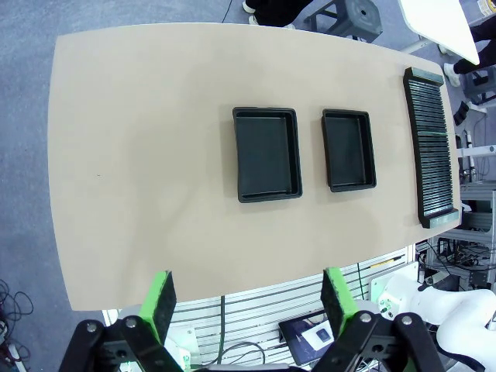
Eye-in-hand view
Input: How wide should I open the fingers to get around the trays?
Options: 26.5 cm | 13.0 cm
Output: 13.0 cm
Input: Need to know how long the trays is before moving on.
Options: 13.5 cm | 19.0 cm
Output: 19.0 cm
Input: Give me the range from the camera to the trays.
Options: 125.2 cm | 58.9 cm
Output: 58.9 cm
